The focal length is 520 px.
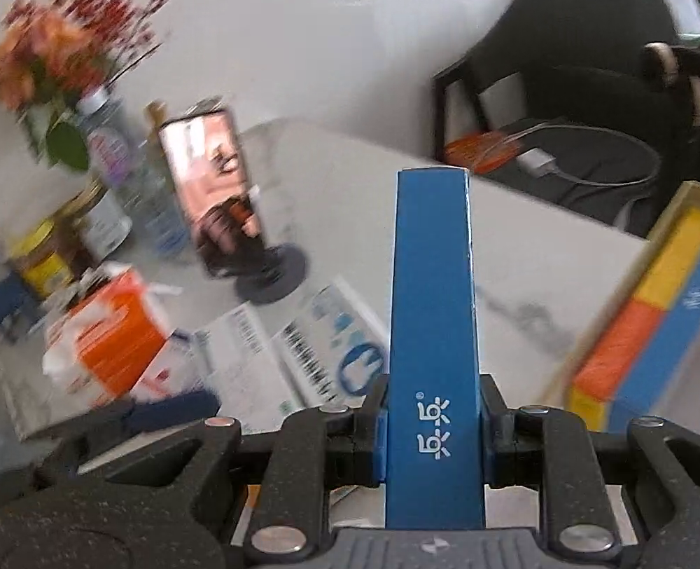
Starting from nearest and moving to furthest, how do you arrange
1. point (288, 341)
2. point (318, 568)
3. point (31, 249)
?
point (318, 568)
point (288, 341)
point (31, 249)

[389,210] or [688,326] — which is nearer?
[688,326]

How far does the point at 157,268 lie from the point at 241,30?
0.397 m

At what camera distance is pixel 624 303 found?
0.297m

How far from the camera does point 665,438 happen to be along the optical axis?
7.6cm

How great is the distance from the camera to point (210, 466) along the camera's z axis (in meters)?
0.079

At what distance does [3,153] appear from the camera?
582 mm

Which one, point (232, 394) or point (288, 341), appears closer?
point (232, 394)

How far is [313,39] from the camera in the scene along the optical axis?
844 mm

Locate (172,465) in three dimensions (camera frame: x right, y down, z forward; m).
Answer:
(-0.031, 0.030, 0.082)

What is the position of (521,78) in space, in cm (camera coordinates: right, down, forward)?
(42.2, -52.3, 119.9)

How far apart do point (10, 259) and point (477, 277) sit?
2.018 feet

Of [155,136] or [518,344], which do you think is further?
[155,136]

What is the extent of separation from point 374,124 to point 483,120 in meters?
0.311

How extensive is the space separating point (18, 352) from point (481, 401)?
71.1cm

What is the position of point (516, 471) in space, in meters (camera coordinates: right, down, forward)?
(0.033, 0.039, 0.098)

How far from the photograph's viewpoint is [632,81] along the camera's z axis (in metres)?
0.949

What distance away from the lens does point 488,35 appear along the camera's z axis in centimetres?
104.7

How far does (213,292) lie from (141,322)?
0.375 feet

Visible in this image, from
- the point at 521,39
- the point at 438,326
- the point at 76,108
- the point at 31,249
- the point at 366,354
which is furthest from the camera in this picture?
the point at 521,39

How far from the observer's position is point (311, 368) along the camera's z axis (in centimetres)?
42.2

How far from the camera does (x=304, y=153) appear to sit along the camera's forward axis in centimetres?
73.5

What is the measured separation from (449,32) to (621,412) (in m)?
0.989
